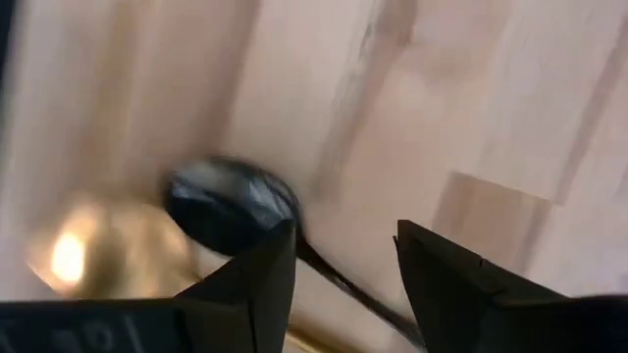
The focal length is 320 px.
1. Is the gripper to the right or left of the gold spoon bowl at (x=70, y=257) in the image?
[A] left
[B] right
B
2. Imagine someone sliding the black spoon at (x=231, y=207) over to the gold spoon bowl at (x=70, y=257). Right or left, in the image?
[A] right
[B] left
B
